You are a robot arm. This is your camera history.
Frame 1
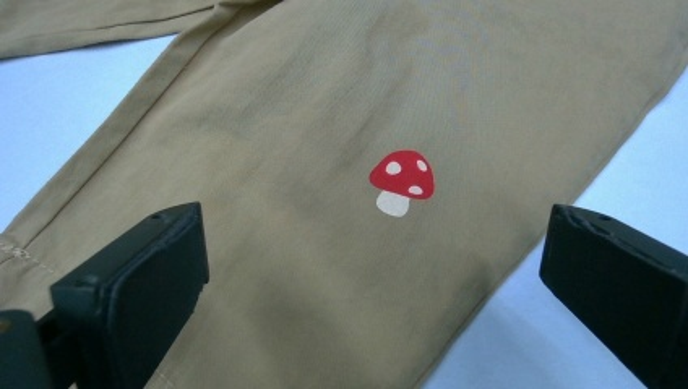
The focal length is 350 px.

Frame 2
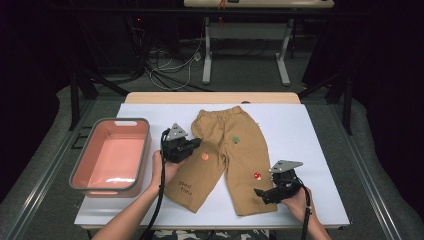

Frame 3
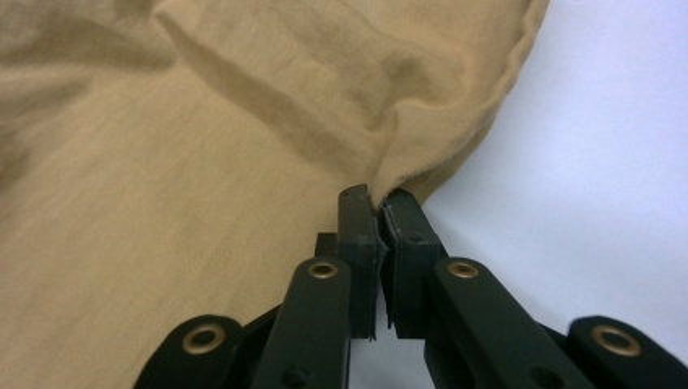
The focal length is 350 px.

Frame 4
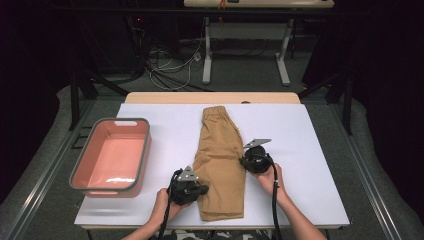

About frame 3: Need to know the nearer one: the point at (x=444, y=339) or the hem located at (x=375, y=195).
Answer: the point at (x=444, y=339)
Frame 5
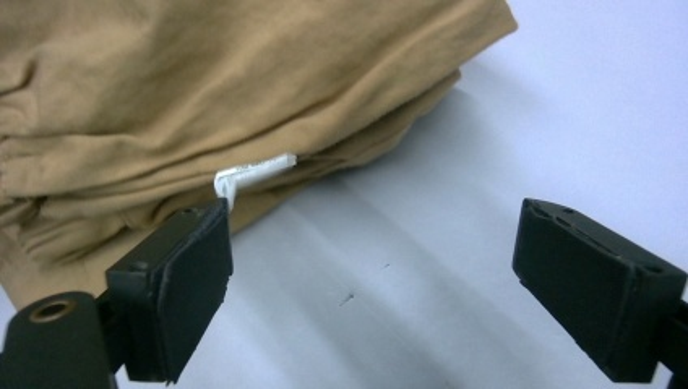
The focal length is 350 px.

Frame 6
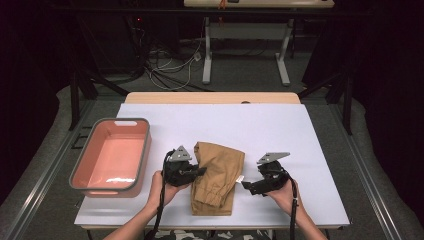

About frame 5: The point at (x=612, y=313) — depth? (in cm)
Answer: approximately 6.6 cm
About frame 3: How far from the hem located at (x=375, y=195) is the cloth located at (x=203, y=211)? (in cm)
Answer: approximately 4.8 cm
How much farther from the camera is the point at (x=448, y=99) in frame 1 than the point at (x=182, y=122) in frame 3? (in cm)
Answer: 3.0 cm
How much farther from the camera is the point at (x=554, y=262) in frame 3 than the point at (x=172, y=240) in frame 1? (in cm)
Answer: 4.0 cm
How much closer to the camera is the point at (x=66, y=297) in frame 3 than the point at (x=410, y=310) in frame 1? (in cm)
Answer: 2.3 cm
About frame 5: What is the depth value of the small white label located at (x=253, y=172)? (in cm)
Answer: approximately 10.0 cm
